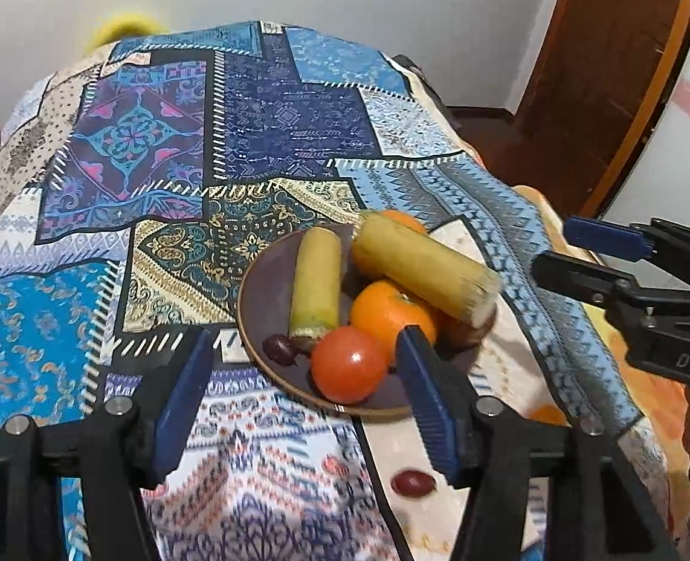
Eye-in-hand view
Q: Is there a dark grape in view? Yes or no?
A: Yes
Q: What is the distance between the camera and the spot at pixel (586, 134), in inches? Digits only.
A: 63.2
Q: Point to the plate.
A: (262, 301)
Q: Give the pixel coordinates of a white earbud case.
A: Not in frame
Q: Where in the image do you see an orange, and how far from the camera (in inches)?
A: (386, 313), 9.6 inches
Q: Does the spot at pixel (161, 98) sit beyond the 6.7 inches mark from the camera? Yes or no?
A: Yes
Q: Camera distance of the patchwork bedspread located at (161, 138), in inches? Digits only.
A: 14.5
